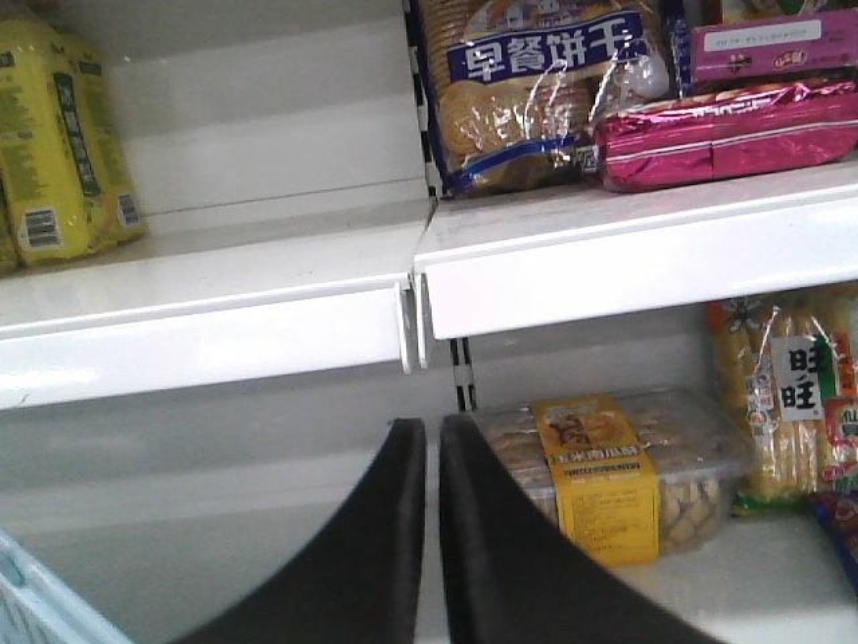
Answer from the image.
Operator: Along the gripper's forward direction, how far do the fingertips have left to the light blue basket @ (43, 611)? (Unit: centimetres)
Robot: 12.2 centimetres
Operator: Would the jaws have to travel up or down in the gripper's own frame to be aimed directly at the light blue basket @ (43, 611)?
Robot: Down
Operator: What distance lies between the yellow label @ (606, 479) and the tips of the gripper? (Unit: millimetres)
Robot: 393 millimetres
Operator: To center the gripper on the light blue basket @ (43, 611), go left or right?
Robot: Left
